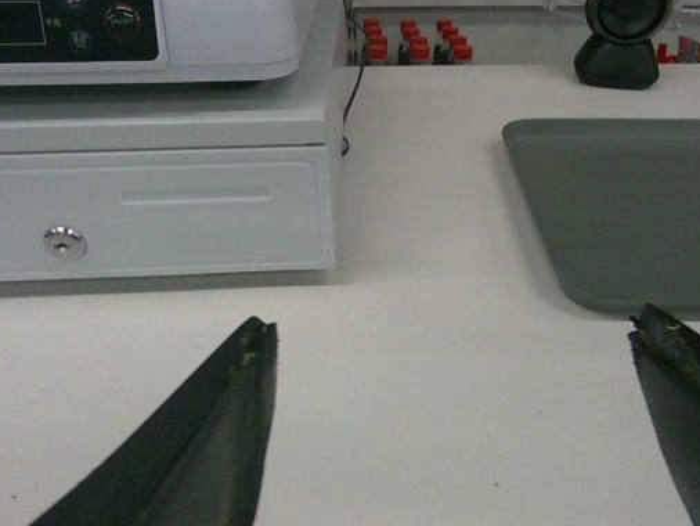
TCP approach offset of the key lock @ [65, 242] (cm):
18.6
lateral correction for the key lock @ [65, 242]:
left
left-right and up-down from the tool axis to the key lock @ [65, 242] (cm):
left 19.4, then down 10.8
